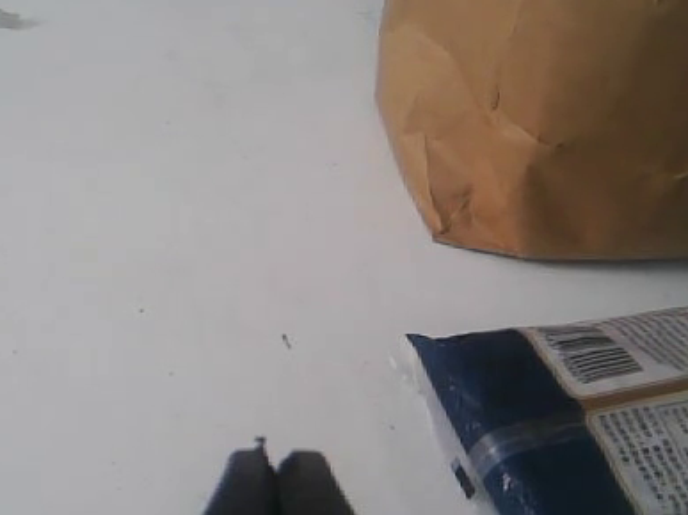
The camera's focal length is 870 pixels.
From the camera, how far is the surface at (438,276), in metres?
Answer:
About 0.362 metres
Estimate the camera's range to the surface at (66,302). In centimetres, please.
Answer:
About 32.0 centimetres
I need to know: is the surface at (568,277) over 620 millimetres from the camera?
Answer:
No
